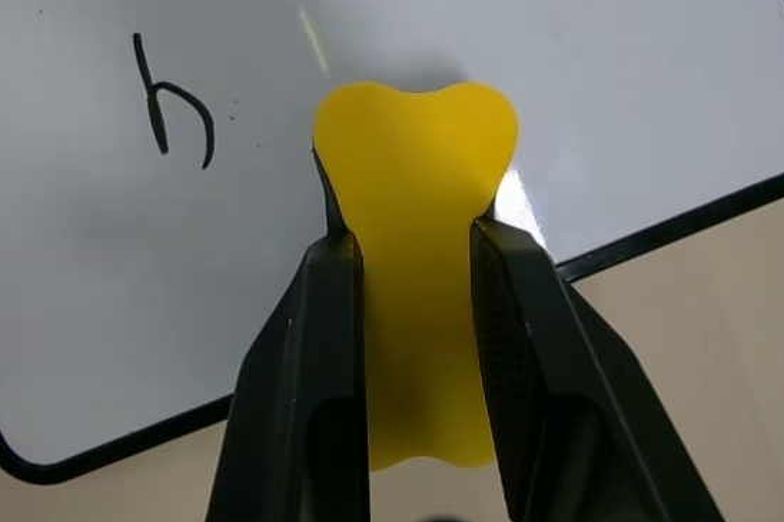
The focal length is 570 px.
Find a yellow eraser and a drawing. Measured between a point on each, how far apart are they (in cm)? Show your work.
Yellow eraser: at (415, 159), depth ≈ 9.3 cm
Drawing: at (152, 95), depth ≈ 11.3 cm
Difference in the image plane ≈ 5.3 cm
Depth difference = 11.3 - 9.3 = 2.0 cm
Total distance = sqrt(difference in the image plane^2 + depth difference^2) = sqrt(5.3^2 + 2.0^2) = 5.7 cm
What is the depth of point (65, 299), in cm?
11.9
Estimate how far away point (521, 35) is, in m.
0.108
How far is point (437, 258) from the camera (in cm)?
9.4
